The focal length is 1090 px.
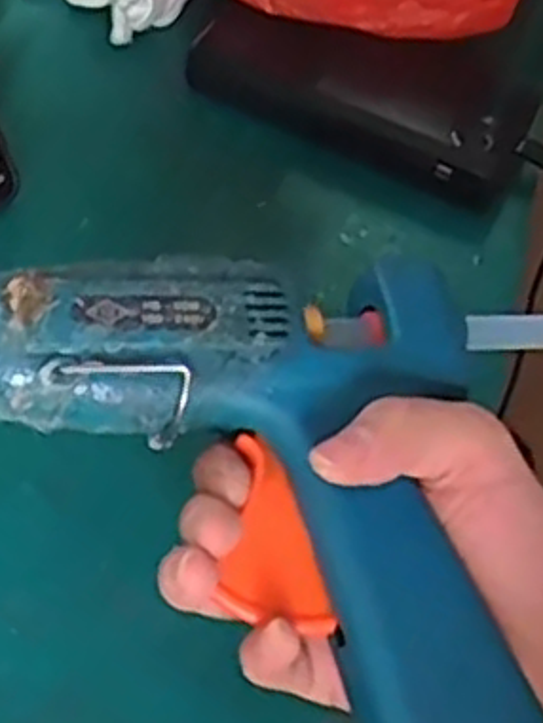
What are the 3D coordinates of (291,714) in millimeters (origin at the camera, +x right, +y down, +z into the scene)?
(5, 107, 353)

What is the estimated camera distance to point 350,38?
1.675 ft

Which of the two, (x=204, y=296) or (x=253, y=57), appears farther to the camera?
(x=253, y=57)

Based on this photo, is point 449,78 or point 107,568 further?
point 449,78

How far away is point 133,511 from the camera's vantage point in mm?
379

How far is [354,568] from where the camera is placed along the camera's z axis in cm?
31.5

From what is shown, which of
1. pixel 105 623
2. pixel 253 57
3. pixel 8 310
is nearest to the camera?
pixel 8 310

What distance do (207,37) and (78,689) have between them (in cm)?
31.5

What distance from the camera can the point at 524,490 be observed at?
331 millimetres

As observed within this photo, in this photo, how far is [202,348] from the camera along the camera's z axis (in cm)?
32.2

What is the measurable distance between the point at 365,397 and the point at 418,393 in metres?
0.017

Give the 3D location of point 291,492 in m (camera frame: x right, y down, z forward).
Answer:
(0.005, 0.037, 0.325)

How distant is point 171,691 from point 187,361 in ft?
0.357

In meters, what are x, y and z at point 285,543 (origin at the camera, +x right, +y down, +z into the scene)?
(0.003, 0.051, 0.321)

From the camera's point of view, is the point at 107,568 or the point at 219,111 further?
the point at 219,111

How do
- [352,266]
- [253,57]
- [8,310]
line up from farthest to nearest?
[253,57] → [352,266] → [8,310]

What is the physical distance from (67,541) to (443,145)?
0.247m

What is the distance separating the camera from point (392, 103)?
0.509 metres

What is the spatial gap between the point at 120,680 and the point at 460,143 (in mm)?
280

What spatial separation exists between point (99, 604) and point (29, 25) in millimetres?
332

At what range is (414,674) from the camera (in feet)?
1.009

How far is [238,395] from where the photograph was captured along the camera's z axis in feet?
1.069

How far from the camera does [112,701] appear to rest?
35.1cm
